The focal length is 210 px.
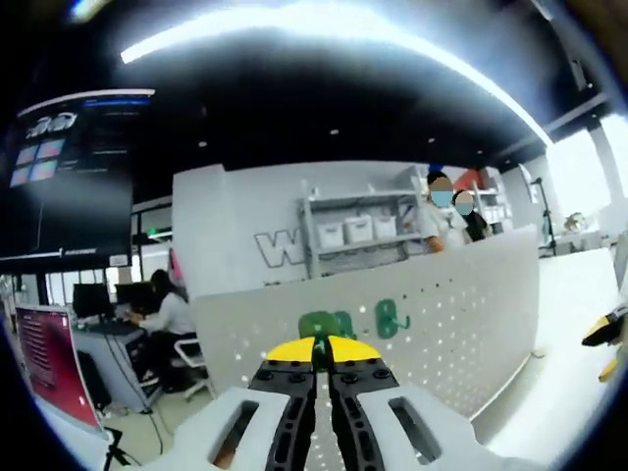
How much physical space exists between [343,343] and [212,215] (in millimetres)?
2744

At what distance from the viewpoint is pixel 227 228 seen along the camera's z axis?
2.48 m

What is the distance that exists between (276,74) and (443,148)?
292.0 cm

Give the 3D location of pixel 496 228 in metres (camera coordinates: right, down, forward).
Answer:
(3.647, -0.246, 3.109)

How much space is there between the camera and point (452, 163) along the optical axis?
3.32 m

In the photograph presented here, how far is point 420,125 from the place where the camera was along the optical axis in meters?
2.35

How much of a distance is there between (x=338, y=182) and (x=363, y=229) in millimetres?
1087

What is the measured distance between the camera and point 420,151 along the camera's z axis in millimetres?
2932

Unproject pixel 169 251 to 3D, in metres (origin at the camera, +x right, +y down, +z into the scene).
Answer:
(-1.741, 0.135, 1.993)

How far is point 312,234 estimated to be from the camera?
2131 mm

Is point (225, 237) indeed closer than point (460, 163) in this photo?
Yes

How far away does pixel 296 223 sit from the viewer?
2749 mm

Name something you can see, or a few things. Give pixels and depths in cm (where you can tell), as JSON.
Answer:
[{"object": "white perforated mounting plate", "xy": [461, 294], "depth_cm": 22.6}, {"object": "green hook", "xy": [320, 324], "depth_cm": 12.2}, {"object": "white table", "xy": [580, 392]}]

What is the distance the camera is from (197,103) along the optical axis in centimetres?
151.5

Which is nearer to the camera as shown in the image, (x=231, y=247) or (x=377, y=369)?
(x=377, y=369)

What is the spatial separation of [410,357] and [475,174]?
16.485 feet

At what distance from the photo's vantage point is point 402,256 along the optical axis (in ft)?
8.90

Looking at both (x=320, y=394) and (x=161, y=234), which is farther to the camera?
(x=161, y=234)
